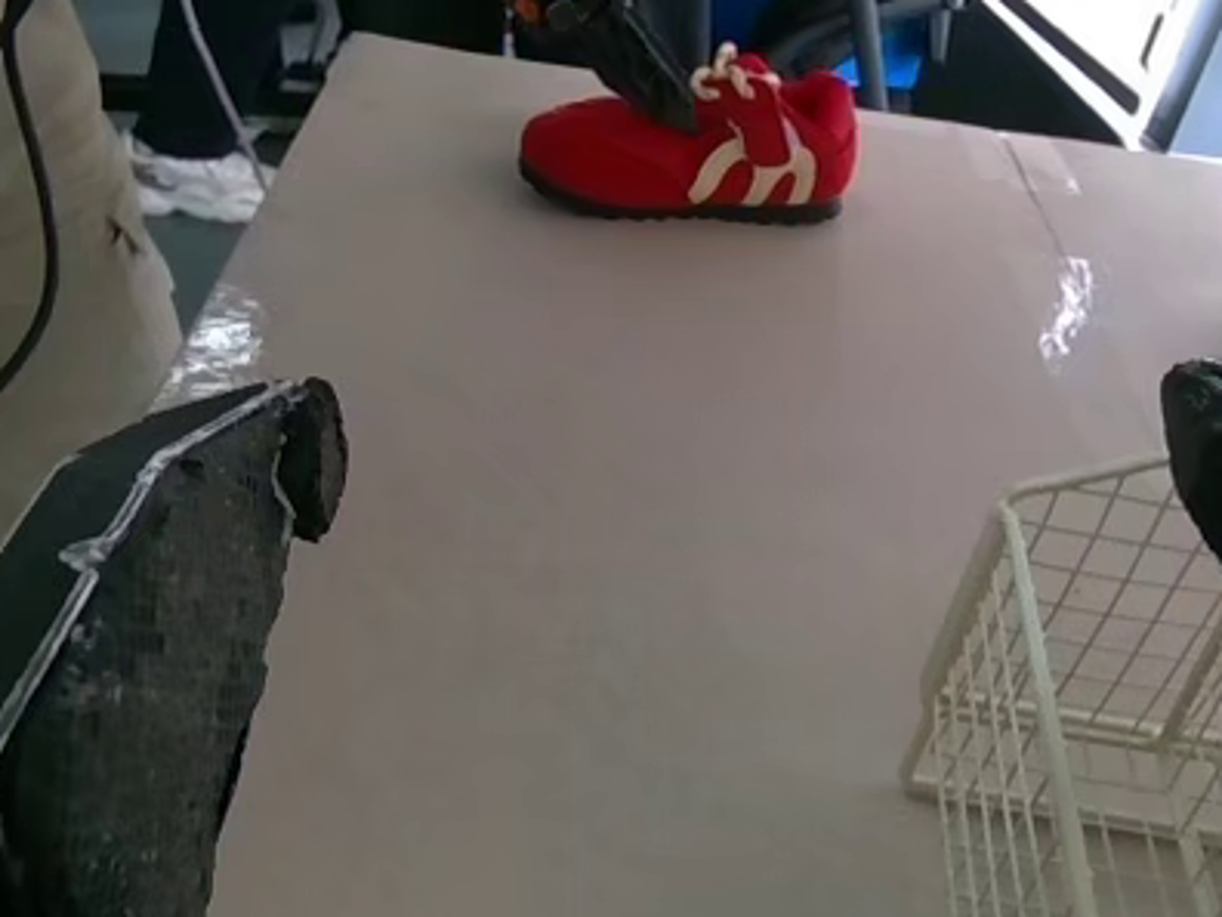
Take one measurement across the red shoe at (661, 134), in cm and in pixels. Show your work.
Actual size ≈ 16.5 cm
Endpoints: (526, 134), (856, 134)
Size in the image = 856 − 526 = 330 px
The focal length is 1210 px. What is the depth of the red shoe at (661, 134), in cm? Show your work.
Distance = focal length × actual size / size in the image = 1210 × 16.5 / 330 = 60.5 cm
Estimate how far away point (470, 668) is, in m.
0.37
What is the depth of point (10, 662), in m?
0.06
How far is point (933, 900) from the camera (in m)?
0.33
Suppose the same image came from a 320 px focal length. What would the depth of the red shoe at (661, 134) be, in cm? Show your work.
Distance = focal length × actual size / size in the image = 320 × 16.5 / 330 = 16.0 cm
